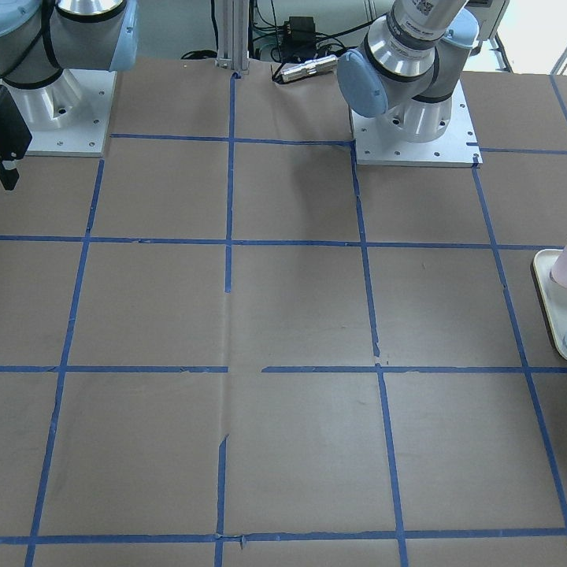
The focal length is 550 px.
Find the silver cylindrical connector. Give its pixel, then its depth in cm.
(311, 66), 117.6 cm
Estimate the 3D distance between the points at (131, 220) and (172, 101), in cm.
31.1
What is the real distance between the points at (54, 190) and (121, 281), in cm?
23.6
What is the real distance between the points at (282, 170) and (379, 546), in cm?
66.5
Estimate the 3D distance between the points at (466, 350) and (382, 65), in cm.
47.1
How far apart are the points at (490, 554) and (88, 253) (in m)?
0.767
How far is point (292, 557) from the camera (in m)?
0.725
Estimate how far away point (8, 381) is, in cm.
82.7
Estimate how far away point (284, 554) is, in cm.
72.4
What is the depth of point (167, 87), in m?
1.154
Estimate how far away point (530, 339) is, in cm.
90.2
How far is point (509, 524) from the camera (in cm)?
75.7
